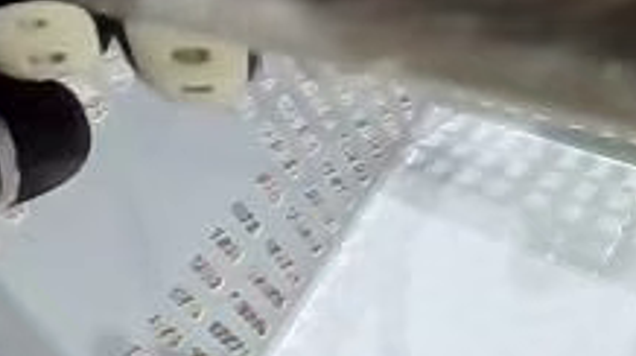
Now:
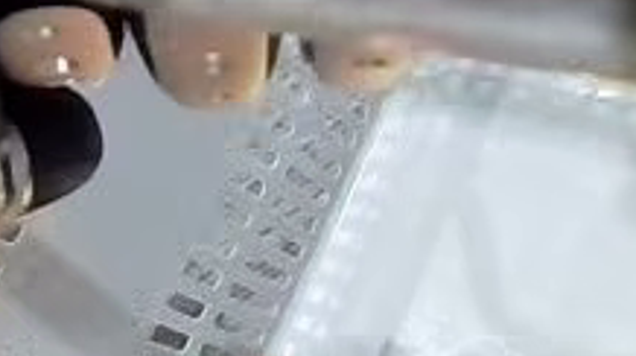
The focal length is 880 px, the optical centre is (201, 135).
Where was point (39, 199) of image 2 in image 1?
on the gripper
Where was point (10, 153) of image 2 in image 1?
on the gripper
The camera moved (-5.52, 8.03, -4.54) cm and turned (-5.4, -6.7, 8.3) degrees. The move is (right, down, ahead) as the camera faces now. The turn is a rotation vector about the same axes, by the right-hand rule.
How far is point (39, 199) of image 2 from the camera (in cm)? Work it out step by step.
Match in image 1: it moves with the camera, so can't triangulate
Estimated depth ≈ 10.2 cm
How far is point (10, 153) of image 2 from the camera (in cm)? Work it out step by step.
Match in image 1: it moves with the camera, so can't triangulate
Estimated depth ≈ 9.4 cm
